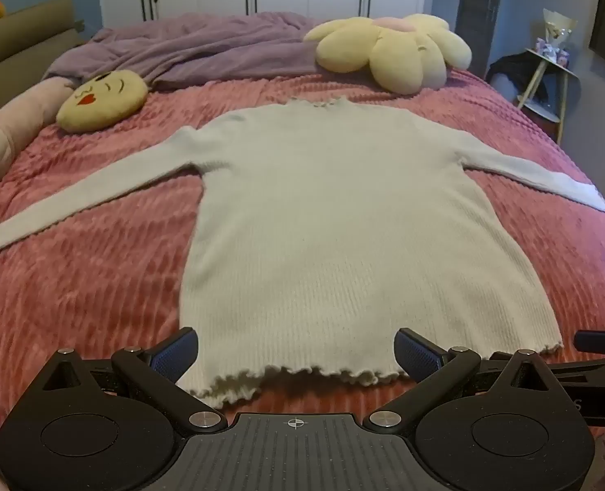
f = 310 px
**What is the depth value of point column 287, row 80? [inches]**
28.5

**Depth estimate for the cream sweater @ column 327, row 232, please. [inches]
Write "unknown" for anything that's not in the picture.**
13.0

**What depth does the camera see the bed @ column 89, row 273 at? [inches]
Write "unknown" for anything that's not in the picture.**
11.4

**closer one? point column 338, row 12 / point column 132, row 205**
point column 132, row 205

